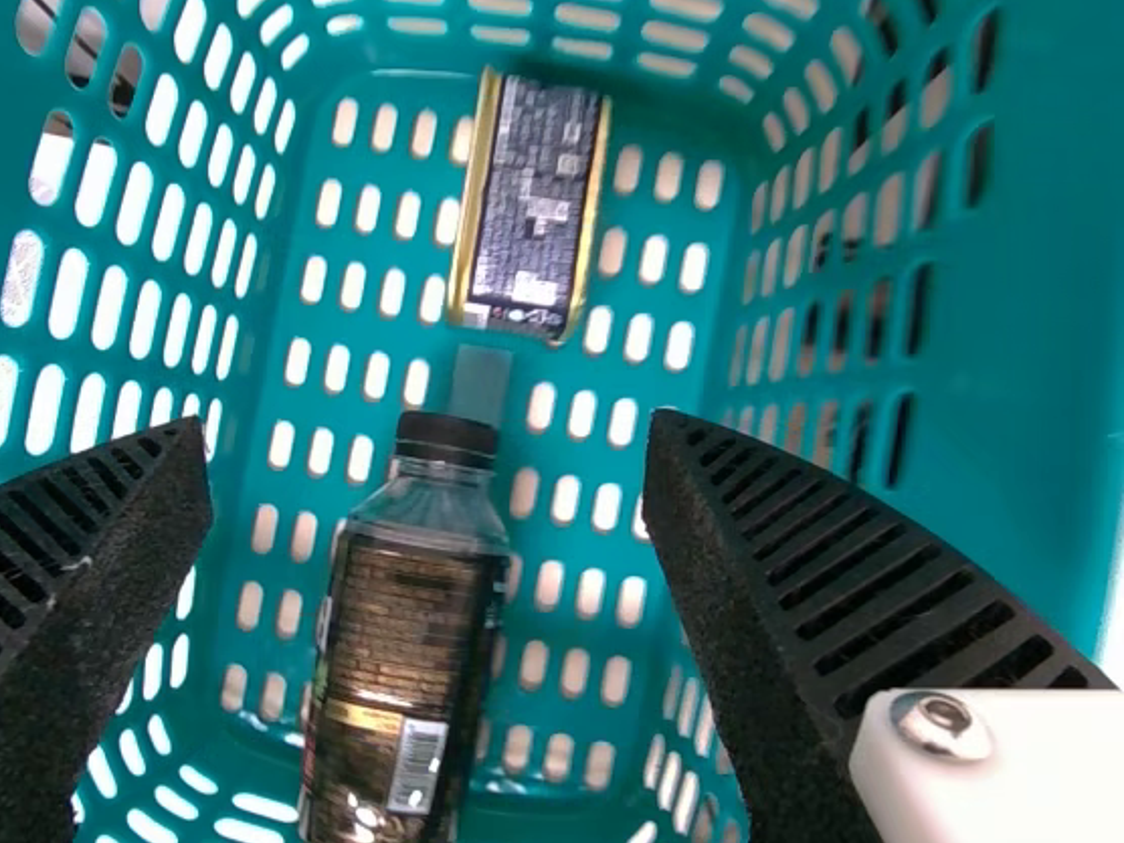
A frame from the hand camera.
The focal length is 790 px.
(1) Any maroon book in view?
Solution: no
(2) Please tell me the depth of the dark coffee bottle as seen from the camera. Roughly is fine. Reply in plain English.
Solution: Close to 277 mm.
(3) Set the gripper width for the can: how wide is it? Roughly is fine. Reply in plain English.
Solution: Around 51 mm, I'd say.
